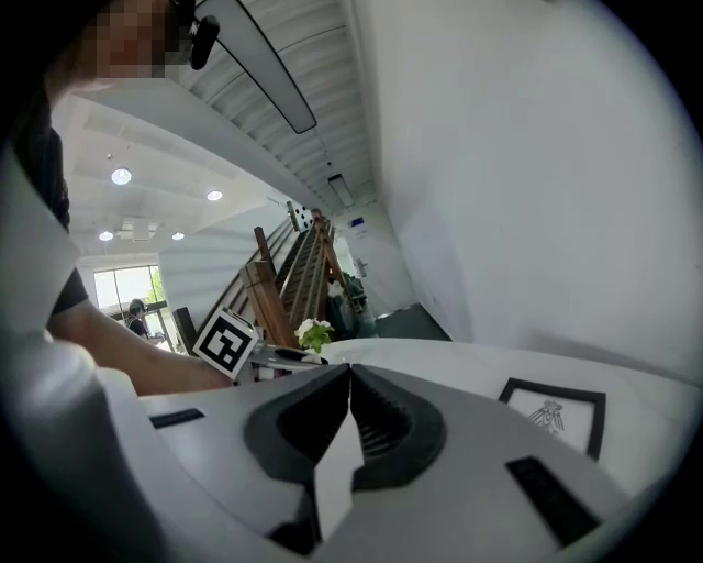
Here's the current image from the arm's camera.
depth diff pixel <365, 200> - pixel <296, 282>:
179 centimetres
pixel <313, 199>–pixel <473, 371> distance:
336 centimetres
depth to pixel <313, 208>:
314 centimetres
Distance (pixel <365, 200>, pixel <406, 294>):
226 centimetres
